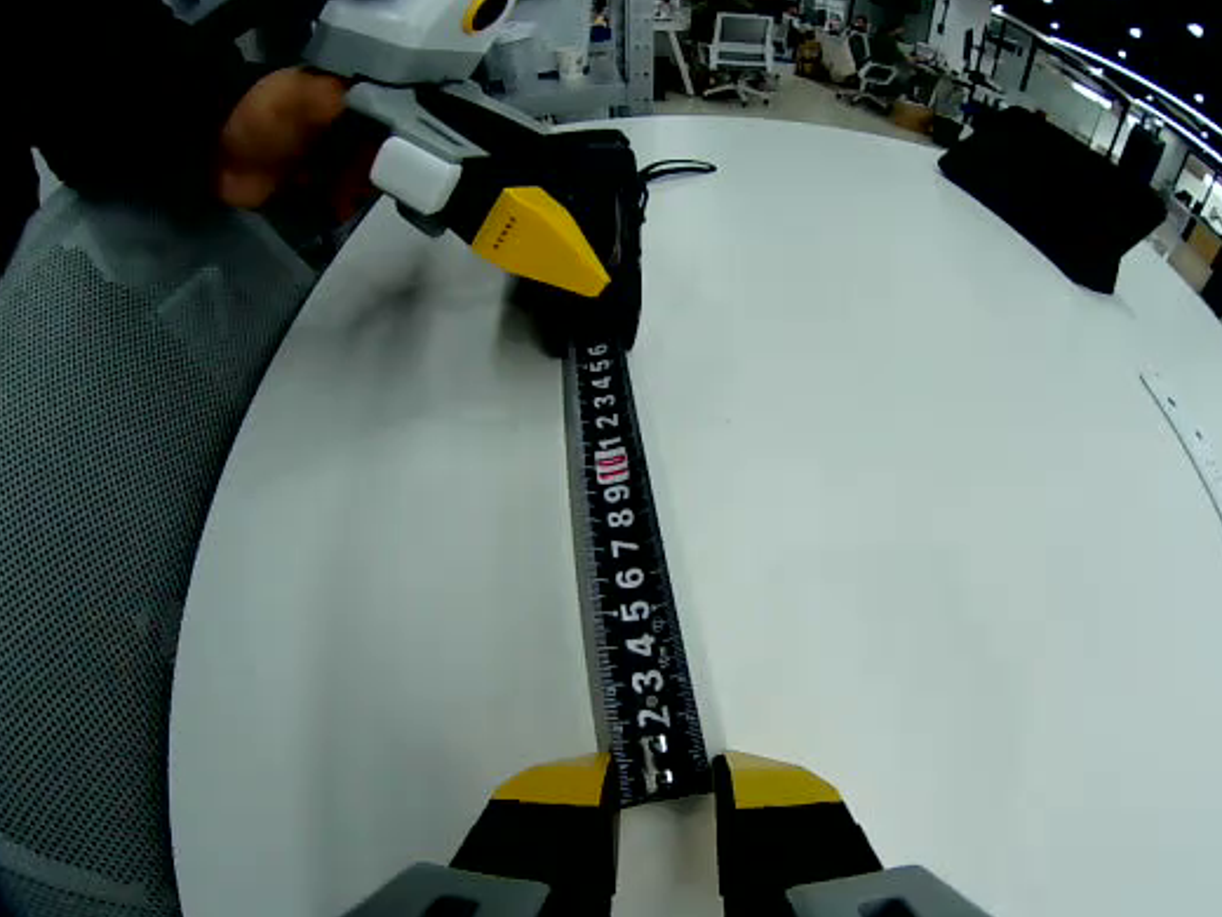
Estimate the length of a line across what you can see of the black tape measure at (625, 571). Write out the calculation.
Actual size ≈ 2.4 cm
Endpoints: (582, 580), (665, 563)
Apparent size = √((665 - 582)² + (580 - 563)²) = 85 px
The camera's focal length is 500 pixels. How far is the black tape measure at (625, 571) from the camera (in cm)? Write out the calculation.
Distance = focal length × actual size / apparent size = 500 × 2.4 / 85 = 14.1 cm
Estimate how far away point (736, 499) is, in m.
0.167
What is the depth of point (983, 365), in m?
0.207
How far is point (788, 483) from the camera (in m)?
0.170
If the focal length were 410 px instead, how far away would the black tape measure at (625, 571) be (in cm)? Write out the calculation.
Distance = focal length × actual size / apparent size = 410 × 2.4 / 85 = 11.6 cm
